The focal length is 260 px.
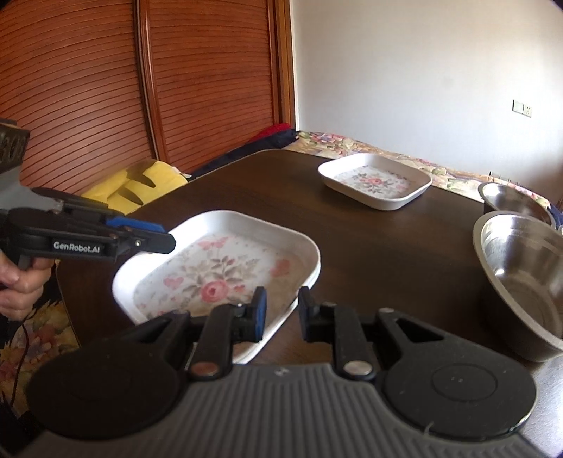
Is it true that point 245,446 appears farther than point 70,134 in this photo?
No

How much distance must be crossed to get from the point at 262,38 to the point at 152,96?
2.133 ft

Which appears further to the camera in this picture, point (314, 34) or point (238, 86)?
point (314, 34)

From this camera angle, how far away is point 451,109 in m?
1.444

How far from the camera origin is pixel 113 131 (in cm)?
68.4

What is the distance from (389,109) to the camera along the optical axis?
1741 mm

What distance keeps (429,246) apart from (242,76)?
3.593 feet

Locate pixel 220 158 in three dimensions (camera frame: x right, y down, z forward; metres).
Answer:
(-0.252, -0.298, 0.998)

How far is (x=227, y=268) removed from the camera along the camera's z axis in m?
0.195

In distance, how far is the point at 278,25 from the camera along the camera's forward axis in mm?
1013

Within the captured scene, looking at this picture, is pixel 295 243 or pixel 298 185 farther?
pixel 298 185

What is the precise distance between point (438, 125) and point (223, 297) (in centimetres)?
202.1

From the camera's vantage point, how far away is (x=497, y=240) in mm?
185

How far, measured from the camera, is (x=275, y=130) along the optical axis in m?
1.249

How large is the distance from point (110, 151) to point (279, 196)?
2.322 feet

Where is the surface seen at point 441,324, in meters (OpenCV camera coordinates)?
(0.125, 0.072, 0.170)

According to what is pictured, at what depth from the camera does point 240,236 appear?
8.73 inches

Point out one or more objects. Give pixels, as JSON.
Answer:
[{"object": "large steel bowl", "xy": [521, 282]}, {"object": "small steel bowl", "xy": [514, 203]}]
